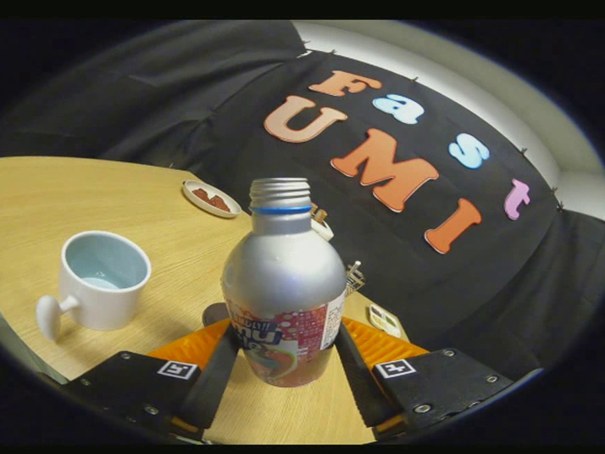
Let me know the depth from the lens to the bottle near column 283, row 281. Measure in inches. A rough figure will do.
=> 4 inches.
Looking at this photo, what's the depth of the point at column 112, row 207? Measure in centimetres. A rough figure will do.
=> 31 centimetres.
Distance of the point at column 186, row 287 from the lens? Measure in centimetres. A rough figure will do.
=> 30 centimetres.
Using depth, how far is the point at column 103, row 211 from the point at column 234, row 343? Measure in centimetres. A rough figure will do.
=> 36 centimetres.
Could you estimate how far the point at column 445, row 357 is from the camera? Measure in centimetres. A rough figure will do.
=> 7 centimetres.
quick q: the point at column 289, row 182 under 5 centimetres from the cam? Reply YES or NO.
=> NO.
